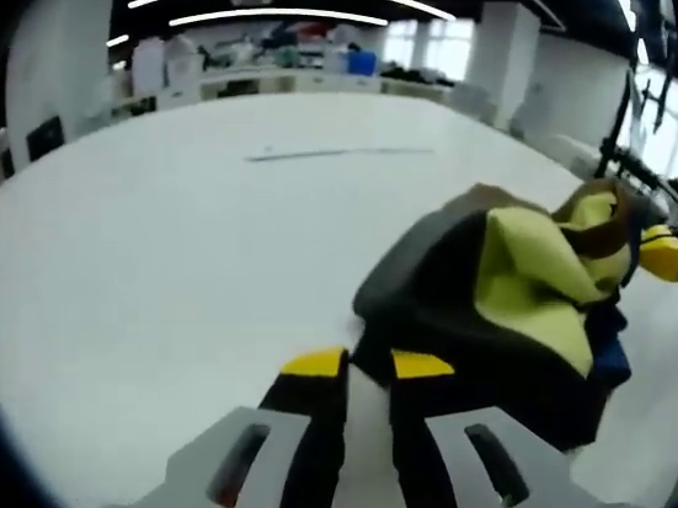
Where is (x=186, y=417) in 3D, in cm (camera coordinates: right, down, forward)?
(-7.4, 7.7, 8.9)

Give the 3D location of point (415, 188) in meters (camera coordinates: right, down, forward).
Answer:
(0.082, -0.070, 0.267)

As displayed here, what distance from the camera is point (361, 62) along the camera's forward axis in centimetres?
196.5

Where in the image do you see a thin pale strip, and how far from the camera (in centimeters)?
(329,153), 32.8 centimeters

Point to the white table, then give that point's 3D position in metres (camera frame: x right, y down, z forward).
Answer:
(145, 257), at (-0.151, 0.005, 0.162)

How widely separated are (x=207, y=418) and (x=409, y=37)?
6.617 meters

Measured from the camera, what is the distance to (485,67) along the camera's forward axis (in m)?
2.904

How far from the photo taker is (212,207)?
0.216 metres

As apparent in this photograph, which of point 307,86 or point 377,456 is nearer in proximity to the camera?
point 377,456

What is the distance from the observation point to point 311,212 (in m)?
0.219

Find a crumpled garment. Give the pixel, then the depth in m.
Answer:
[502, 293], 0.096 m

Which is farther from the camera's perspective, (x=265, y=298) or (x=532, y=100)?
(x=532, y=100)

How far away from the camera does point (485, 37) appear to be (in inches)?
103.80

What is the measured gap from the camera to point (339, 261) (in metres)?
0.176

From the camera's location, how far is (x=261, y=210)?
217 millimetres

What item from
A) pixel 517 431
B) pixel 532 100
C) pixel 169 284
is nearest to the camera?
pixel 517 431

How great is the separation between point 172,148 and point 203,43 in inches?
240.88

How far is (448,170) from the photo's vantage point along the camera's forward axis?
32.1cm

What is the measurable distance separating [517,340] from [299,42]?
20.725ft

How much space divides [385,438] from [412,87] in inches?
112.01
